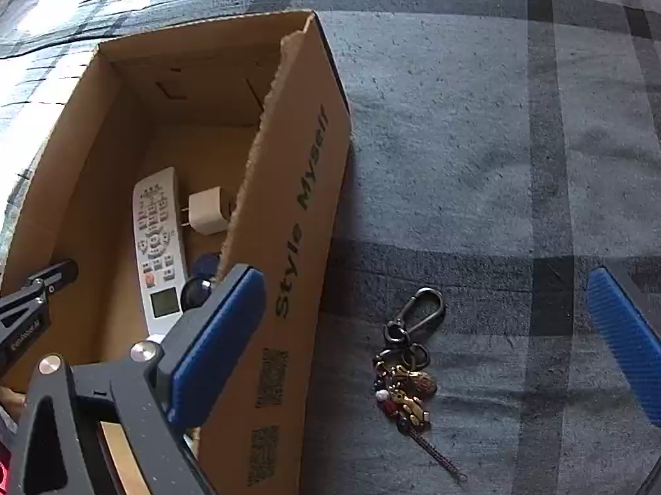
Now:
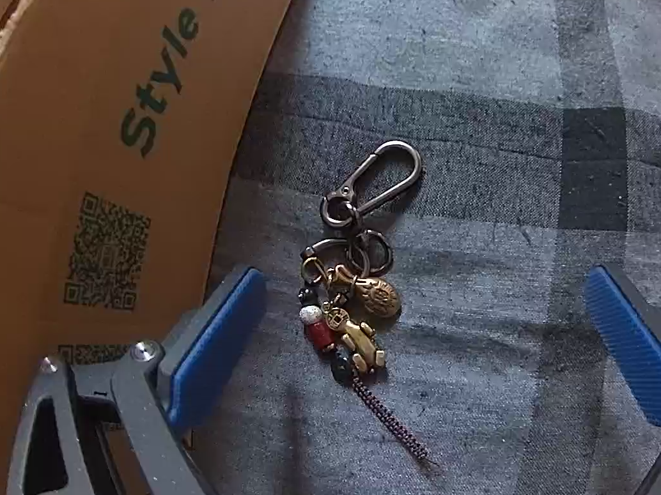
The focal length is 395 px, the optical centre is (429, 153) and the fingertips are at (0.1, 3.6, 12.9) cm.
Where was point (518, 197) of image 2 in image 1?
[504, 318]
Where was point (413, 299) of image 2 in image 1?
[444, 382]
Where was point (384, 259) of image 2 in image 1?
[424, 359]
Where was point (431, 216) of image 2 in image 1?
[452, 333]
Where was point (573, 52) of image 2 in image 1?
[542, 213]
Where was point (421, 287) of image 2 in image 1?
[448, 374]
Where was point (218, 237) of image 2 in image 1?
[315, 351]
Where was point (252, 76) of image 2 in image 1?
[326, 246]
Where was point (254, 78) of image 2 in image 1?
[327, 247]
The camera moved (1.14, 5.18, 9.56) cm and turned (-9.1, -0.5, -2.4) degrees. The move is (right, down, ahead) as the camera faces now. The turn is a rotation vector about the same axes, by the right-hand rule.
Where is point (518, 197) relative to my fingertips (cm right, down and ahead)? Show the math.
Same point in image 1: (504, 318)
Lens distortion: too large to triangulate
Depth by eye ≈ 15.0 cm
Right of the camera = (x - centre x) × depth / focal length = (518 - 429) × 15.0 / 395 = 3.4 cm
Down from the camera = (y - centre y) × depth / focal length = (197 - 153) × 15.0 / 395 = 1.7 cm
From the fingertips = (right, down, depth) - fingertips = (3.4, 1.7, 15.0) - (0.1, 3.6, 12.9) = (3.3, -1.9, 2.1) cm
Between the fingers? no
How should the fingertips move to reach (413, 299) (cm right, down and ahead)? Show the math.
Same point in image 1: (444, 382)
Lens distortion: noticeable, but triangulation still works here
With the camera's turn undone = (444, 382) rotated by (9.1, 0.5, 2.4) degrees = (439, 305)
Parallax in x = 439 - 413 = 26 px
Pixels from centre = 439 - 429 = 10 px
Depth = (focal length × move right - pixels from centre × move ahead) / parallax = (395 × 1.14 - 10 × 9.56) / 26 = (450.3 - 95.6) / 26 = 354.7 / 26 = 13.6 cm
Right of the camera ≈ -0.6 cm
Down from the camera ≈ 5.3 cm
From the fingertips = (right, down, depth) - fingertips = (-0.6, 5.3, 13.6) - (0.1, 3.6, 12.9) = (-0.7, 1.7, 0.7) cm
Between the fingers? maybe
